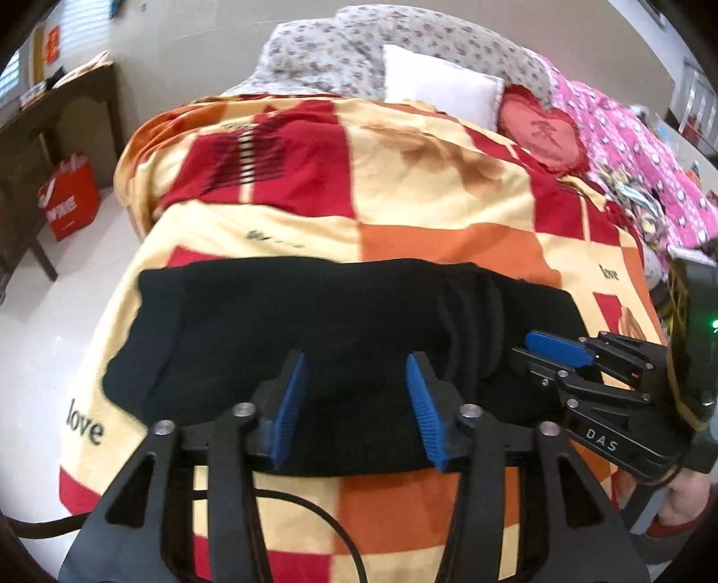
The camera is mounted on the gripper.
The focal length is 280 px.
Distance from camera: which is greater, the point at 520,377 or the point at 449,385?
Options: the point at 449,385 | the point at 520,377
the point at 520,377
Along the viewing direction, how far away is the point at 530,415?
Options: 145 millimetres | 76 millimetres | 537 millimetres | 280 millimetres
145 millimetres
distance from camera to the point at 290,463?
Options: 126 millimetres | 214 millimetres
126 millimetres
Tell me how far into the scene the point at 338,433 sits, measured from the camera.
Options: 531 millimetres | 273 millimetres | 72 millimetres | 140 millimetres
140 millimetres
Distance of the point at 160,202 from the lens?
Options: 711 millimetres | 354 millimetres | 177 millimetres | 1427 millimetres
354 millimetres
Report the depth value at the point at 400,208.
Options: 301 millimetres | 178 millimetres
301 millimetres
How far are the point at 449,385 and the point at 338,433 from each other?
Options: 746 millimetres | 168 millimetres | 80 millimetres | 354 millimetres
80 millimetres
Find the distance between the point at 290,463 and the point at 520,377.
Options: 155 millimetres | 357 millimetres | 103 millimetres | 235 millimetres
155 millimetres
